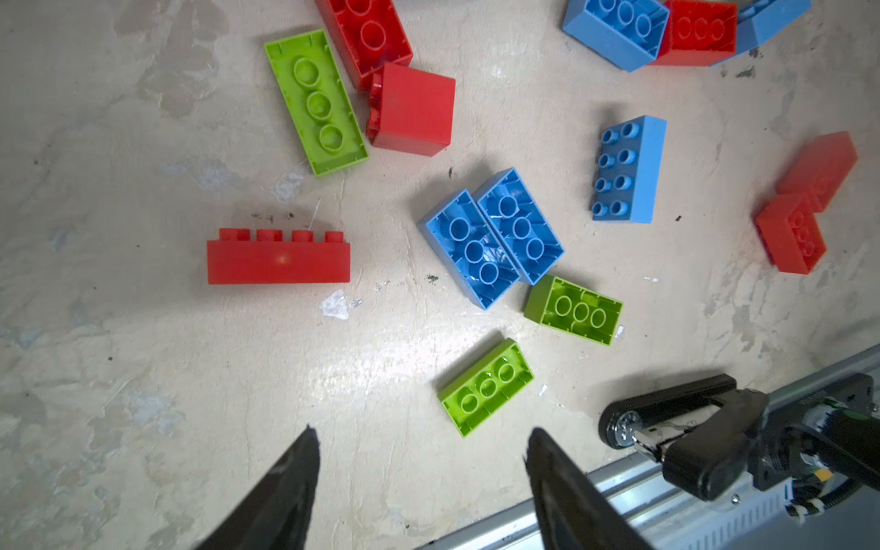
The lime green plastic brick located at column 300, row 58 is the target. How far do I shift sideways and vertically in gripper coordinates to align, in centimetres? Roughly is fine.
left by 6 centimetres, then up by 11 centimetres
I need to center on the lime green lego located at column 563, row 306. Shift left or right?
right
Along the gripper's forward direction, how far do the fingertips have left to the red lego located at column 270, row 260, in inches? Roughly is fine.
around 3 inches
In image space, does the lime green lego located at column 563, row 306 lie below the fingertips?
nope
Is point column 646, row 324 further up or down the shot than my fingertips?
up
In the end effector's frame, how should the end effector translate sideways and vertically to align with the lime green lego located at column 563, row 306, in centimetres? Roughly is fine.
right by 10 centimetres, then down by 3 centimetres
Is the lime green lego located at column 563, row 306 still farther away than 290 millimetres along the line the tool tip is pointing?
nope
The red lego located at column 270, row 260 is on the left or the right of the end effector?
left
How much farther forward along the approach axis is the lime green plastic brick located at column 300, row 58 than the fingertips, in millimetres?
around 128 millimetres
